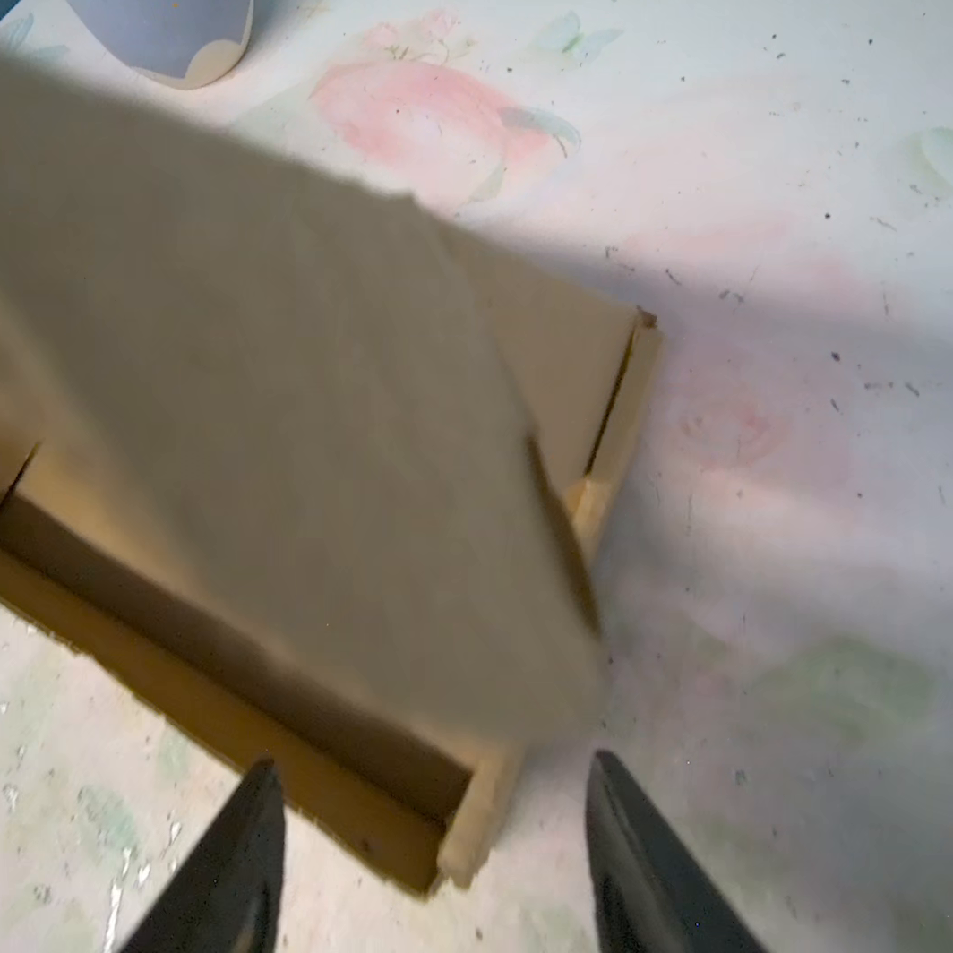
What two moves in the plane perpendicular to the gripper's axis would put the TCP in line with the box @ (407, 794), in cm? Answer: Left: 0.5 cm / down: 10.8 cm.
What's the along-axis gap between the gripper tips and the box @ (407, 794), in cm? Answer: 7.2 cm.
